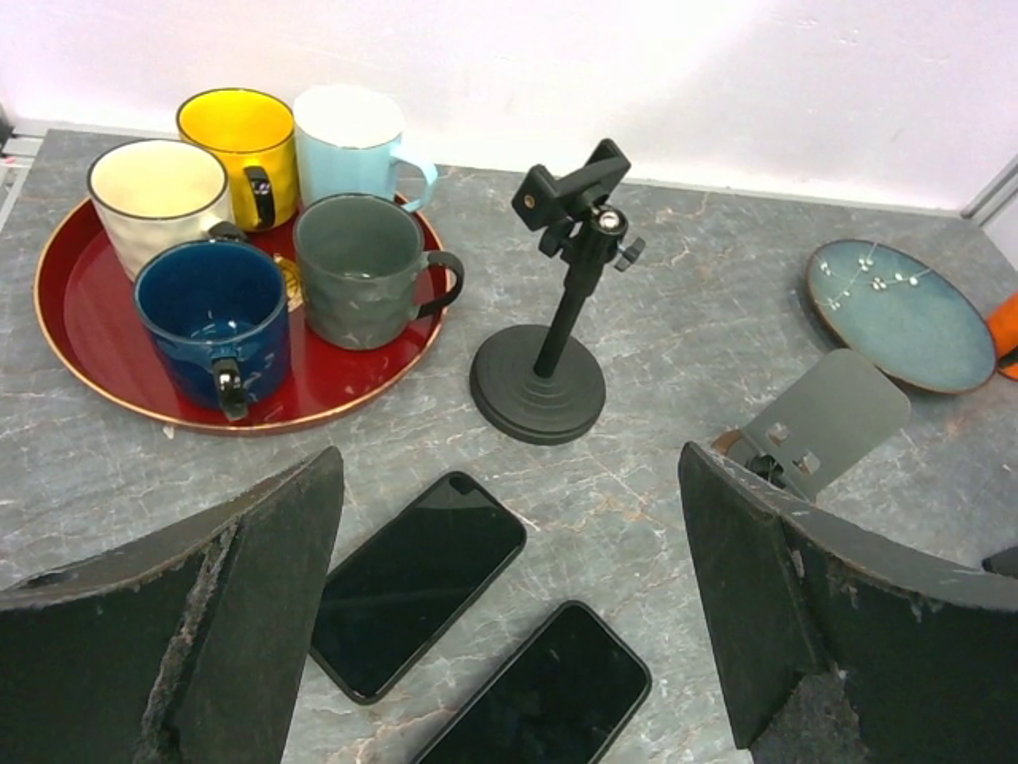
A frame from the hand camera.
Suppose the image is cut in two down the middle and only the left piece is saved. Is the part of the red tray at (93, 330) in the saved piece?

Yes.

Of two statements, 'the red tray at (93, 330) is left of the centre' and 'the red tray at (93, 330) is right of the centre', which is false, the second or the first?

The second.

